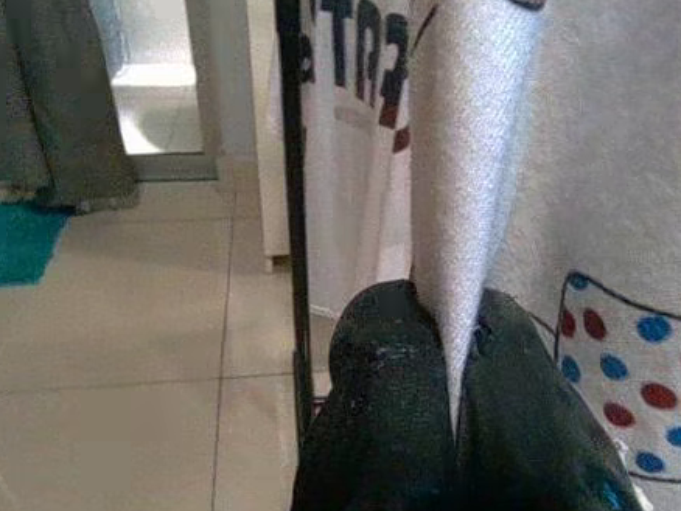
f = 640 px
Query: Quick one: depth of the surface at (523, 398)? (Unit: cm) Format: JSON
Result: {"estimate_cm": 6.4}
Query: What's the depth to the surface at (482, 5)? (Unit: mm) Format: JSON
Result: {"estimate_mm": 61}
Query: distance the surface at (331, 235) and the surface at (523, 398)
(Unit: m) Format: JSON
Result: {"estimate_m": 0.694}
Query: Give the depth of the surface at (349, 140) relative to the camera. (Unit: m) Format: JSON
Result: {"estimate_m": 0.676}
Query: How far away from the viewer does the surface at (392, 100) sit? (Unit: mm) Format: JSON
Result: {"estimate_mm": 579}
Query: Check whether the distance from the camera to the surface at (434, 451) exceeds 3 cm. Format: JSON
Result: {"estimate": true}
